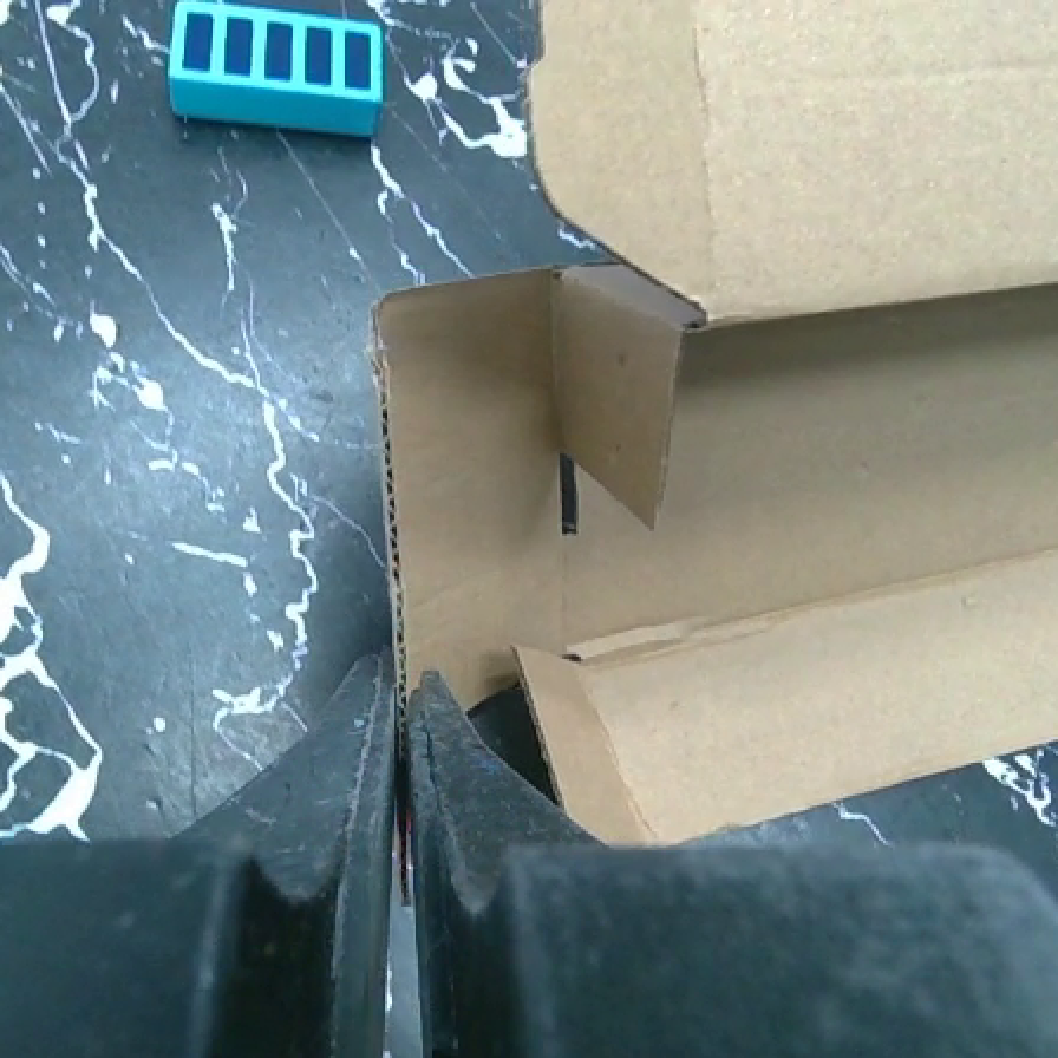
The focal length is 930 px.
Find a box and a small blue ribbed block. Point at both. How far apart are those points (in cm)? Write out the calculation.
Box: at (863, 414), depth ≈ 22.9 cm
Small blue ribbed block: at (249, 64), depth ≈ 25.1 cm
Offset across the image ≈ 18.6 cm
Depth offset = 25.1 - 22.9 = 2.2 cm
Straight-line distance = √(offset across the image² + depth offset²) = √(18.6² + 2.2²) = 18.7 cm
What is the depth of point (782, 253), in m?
0.127
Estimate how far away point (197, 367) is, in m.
0.233
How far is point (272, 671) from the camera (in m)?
0.211
